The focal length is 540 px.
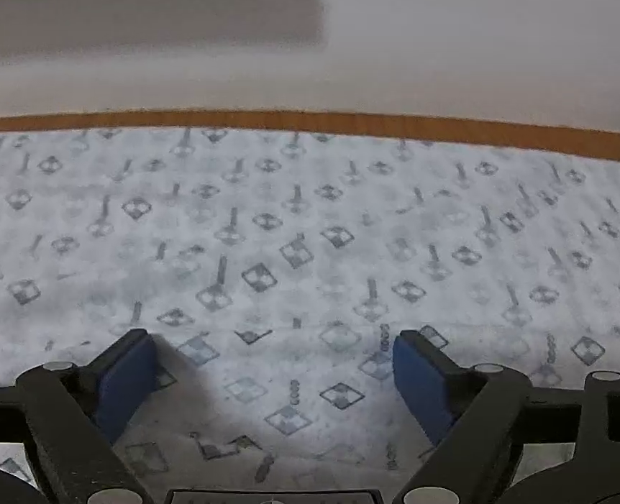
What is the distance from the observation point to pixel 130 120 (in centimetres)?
28.3

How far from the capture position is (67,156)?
244 mm

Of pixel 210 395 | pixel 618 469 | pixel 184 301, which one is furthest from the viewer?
pixel 184 301

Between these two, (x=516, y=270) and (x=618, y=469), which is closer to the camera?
(x=618, y=469)

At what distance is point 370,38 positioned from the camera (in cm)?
27.6

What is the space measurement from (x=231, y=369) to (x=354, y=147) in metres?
0.142

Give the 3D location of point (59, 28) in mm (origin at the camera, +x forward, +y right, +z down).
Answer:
(260, -141, -125)

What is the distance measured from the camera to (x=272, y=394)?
0.501 ft

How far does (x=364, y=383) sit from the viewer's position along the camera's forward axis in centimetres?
15.8

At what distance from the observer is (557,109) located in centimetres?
30.4

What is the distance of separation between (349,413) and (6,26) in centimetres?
27.7

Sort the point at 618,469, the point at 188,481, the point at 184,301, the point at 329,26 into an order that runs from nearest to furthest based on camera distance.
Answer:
1. the point at 618,469
2. the point at 188,481
3. the point at 184,301
4. the point at 329,26

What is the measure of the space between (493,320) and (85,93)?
25.2 cm

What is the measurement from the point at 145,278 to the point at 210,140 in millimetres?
98

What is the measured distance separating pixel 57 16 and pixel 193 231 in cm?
16.2

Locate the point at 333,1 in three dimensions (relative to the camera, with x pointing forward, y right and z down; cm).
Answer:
(26.2, 1.4, -13.2)

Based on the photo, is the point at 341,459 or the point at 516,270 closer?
the point at 341,459

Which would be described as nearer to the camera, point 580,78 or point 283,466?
point 283,466

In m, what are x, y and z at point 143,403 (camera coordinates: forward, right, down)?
(0.146, -0.048, 0.045)

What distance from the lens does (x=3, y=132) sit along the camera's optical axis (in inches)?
10.36

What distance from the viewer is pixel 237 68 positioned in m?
0.284

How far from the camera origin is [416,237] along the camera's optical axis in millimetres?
212

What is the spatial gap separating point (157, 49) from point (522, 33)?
0.208 metres
